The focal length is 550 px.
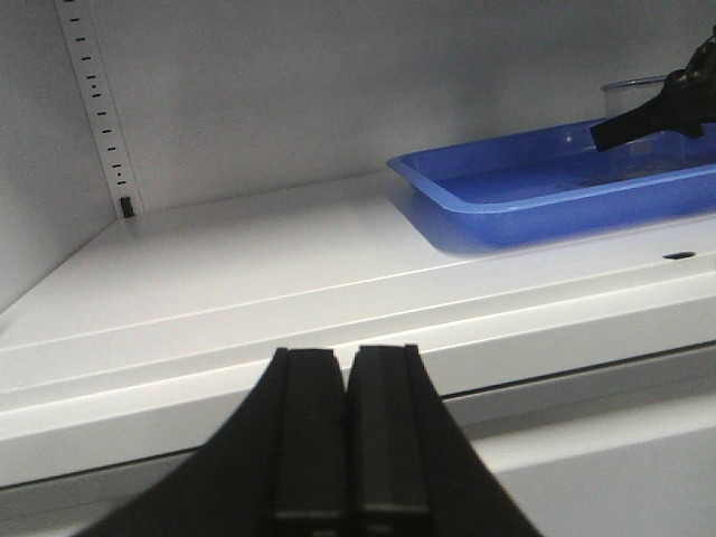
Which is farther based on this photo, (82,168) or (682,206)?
(82,168)

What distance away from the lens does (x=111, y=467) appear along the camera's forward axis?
24.8 cm

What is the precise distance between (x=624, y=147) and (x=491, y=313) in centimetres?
29.6

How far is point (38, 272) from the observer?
44.3 centimetres

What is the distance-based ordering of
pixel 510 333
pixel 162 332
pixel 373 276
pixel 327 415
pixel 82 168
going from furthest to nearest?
1. pixel 82 168
2. pixel 373 276
3. pixel 162 332
4. pixel 510 333
5. pixel 327 415

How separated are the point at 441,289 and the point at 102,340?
19.0 centimetres

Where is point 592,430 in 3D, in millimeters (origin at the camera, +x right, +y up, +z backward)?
(120, -90, -271)

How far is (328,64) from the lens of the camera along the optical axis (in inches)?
25.21

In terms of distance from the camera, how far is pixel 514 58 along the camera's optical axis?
665 mm

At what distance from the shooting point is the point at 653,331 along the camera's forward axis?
0.26 meters

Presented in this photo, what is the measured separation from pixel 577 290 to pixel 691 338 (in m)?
0.05

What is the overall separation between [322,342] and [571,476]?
0.14m

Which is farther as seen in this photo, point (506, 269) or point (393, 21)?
point (393, 21)

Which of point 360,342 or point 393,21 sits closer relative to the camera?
point 360,342

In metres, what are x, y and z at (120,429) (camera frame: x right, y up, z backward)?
(-0.097, -0.080, -0.241)

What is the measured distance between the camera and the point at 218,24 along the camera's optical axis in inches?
24.19

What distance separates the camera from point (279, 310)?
31.1 centimetres

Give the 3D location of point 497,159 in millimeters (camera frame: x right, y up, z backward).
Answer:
(153, 85, -558)

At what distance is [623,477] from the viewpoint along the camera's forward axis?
27.4 cm

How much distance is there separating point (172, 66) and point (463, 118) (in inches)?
13.52

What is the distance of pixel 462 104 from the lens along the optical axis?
671mm

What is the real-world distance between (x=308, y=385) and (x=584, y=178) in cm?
44.1

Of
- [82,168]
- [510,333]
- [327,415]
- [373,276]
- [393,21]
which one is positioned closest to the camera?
[327,415]
